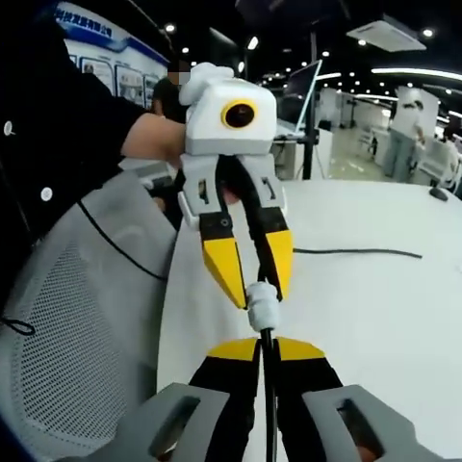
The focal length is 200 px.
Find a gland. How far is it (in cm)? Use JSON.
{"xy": [262, 306], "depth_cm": 12.2}
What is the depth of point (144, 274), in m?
0.268
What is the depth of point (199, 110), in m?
0.122
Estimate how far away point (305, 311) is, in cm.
25.0
